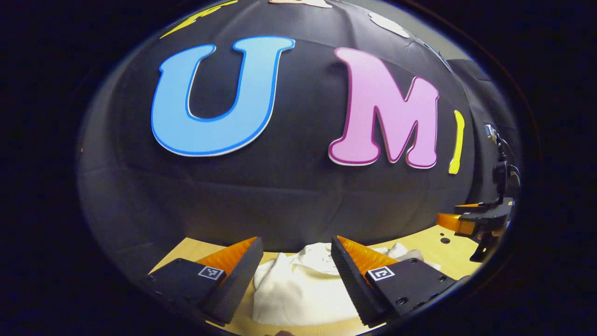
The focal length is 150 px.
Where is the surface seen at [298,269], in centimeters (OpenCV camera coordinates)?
(0.2, 29.5, 31.4)

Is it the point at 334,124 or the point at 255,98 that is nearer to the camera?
the point at 255,98

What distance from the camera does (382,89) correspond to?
9.25 inches

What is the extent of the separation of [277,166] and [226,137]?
117 mm

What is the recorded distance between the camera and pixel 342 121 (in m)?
0.260

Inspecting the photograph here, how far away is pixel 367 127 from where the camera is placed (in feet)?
0.860

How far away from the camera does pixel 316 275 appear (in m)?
0.290

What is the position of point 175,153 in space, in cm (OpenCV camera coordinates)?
(-27.5, -4.4, 24.8)

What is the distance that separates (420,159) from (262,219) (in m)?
0.449

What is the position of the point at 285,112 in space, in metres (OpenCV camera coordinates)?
(-0.023, -0.120, 0.248)

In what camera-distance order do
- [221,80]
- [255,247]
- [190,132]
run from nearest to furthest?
[255,247] → [221,80] → [190,132]

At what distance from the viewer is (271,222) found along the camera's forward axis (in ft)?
1.109

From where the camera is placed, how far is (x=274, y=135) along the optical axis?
26.1cm

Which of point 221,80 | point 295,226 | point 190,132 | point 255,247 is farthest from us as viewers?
point 295,226

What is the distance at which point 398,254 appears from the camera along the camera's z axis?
1.041 feet

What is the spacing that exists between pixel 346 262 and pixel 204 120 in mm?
319

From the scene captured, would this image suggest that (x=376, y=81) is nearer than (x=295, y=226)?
Yes

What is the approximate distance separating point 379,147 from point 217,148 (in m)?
0.330

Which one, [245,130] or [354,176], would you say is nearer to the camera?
[245,130]

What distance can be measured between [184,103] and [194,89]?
0.126 feet

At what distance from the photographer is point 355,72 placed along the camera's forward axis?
0.721 ft

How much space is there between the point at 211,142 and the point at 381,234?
557 mm

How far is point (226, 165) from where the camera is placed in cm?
27.3
